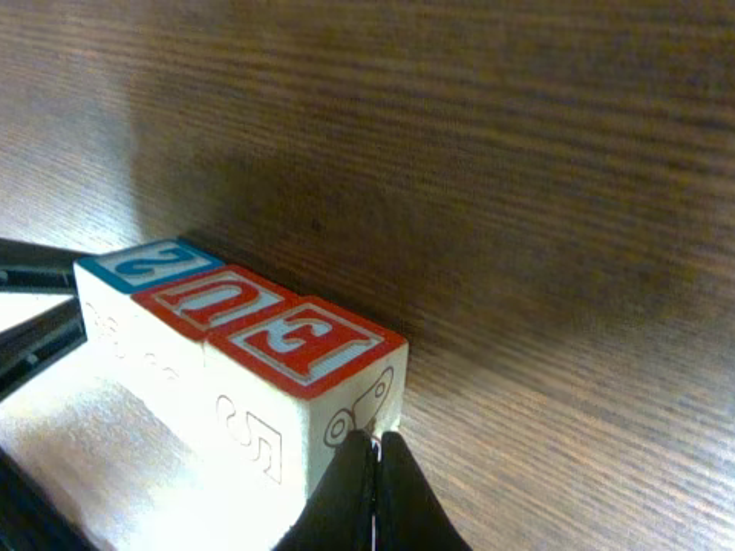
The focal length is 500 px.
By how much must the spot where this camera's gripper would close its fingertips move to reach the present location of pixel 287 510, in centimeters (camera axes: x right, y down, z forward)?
(-1.6, 1.2, 0.4)

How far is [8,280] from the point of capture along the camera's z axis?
0.433 ft

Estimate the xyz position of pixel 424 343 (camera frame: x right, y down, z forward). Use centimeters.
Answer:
(1.3, 1.5, 11.3)

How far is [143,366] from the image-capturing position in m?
0.123

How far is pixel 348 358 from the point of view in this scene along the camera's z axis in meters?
0.102

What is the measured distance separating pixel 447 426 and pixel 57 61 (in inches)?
6.71

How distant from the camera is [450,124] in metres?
0.094

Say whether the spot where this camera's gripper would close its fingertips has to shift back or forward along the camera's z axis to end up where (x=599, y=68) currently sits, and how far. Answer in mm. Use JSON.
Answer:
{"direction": "back", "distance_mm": 18}

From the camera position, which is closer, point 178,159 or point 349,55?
point 349,55

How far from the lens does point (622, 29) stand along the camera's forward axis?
74 millimetres

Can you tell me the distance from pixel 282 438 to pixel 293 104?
73 millimetres

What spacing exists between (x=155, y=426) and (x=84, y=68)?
139 millimetres

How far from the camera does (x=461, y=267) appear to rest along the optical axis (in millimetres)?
102

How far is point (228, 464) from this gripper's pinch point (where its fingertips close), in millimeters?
35

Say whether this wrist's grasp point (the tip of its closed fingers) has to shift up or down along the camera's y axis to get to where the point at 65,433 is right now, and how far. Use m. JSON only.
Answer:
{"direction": "down", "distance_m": 0.055}

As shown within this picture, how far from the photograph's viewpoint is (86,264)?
0.437 ft

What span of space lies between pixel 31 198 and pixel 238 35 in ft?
0.482

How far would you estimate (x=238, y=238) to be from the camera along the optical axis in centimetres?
13.9

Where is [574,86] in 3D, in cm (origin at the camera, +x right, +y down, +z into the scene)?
(3.4, -3.1, 8.0)

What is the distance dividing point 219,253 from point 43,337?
5.5 centimetres

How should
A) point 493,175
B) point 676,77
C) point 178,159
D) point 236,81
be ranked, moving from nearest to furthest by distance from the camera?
point 676,77 → point 493,175 → point 236,81 → point 178,159

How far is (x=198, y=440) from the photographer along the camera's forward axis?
11.6cm

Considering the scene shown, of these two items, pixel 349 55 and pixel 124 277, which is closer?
pixel 349 55

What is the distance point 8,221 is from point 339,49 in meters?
0.209

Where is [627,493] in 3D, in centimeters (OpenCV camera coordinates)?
(5.1, 4.3, 9.6)

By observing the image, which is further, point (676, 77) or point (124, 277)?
point (124, 277)

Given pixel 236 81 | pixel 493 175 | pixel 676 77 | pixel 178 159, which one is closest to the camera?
pixel 676 77
